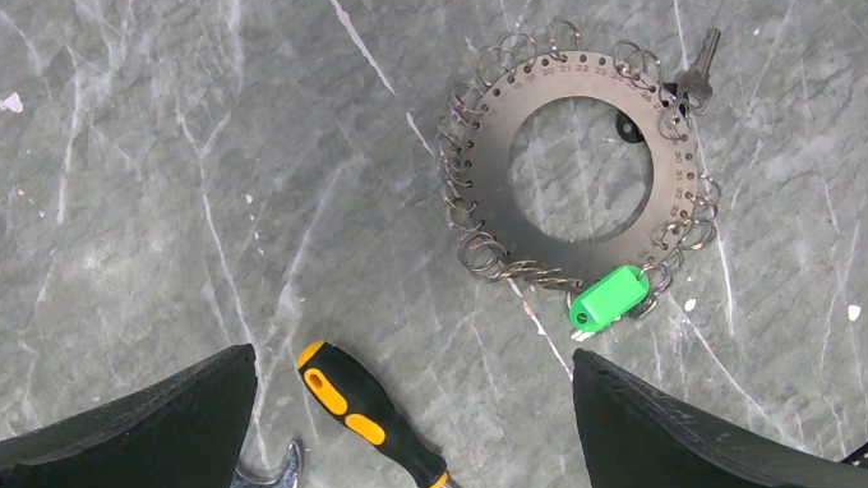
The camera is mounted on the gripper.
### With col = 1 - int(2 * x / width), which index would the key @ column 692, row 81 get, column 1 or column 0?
column 0

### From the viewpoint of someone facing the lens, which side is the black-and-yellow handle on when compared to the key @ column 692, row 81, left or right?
right

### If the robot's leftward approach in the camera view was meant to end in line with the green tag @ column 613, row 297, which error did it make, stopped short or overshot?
overshot

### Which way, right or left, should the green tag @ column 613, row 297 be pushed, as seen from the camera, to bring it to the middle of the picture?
left

